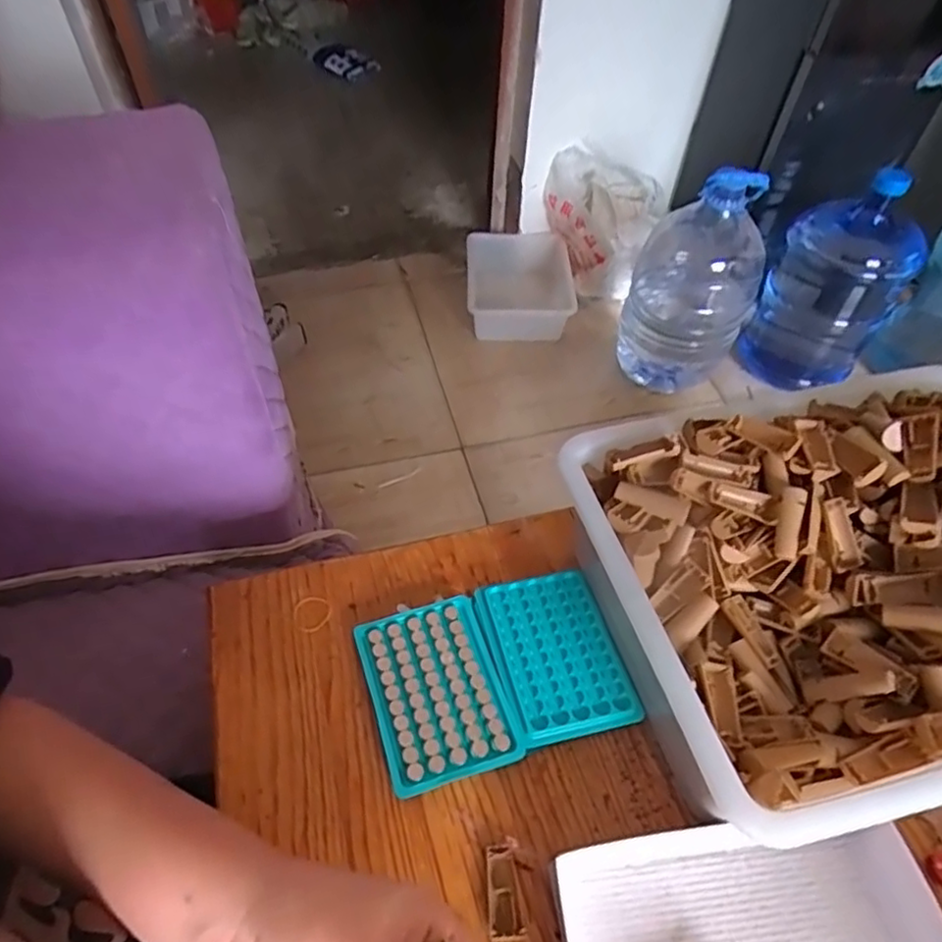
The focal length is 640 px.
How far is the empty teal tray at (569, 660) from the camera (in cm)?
49.3
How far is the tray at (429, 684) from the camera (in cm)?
47.5
